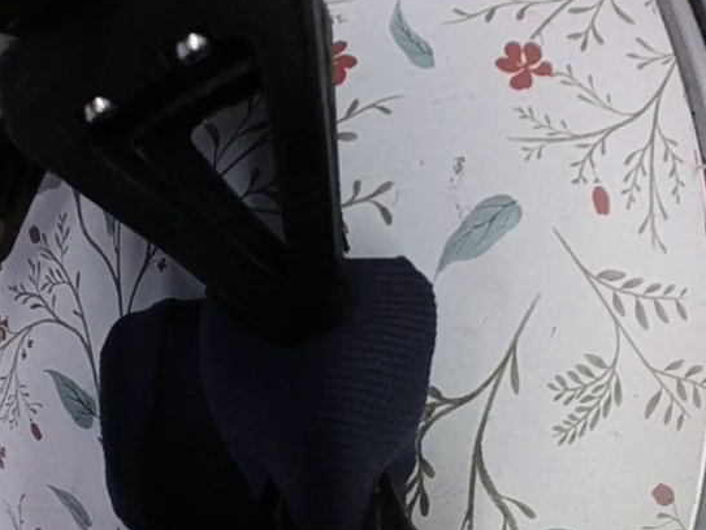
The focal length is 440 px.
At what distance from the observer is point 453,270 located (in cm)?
11.8

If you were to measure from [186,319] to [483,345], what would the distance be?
82mm

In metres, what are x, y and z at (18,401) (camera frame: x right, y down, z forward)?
(-0.140, 0.058, 0.143)

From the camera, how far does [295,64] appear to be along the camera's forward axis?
6.3 cm

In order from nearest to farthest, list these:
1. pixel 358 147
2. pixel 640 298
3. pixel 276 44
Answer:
pixel 276 44 → pixel 640 298 → pixel 358 147

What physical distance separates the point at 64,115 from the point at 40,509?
0.552 feet

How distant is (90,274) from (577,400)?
0.543 feet

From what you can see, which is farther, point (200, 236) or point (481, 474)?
point (481, 474)

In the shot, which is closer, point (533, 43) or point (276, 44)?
point (276, 44)

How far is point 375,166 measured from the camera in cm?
12.8

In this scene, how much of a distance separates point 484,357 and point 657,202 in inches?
2.73

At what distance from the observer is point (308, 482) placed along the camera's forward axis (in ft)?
0.237

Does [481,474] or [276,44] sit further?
[481,474]

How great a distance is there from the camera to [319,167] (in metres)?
0.072

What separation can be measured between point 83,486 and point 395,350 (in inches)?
5.29

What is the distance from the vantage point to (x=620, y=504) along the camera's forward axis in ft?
0.318

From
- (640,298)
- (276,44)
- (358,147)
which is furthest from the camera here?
(358,147)

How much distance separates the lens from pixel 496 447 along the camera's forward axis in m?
0.108

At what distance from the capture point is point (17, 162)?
0.101 meters

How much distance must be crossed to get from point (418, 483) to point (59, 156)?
0.376ft

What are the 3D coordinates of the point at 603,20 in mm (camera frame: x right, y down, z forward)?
(88, -84, 121)

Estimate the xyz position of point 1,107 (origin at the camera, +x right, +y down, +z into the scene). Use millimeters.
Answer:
(-61, -28, 57)

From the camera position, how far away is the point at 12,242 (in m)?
0.123
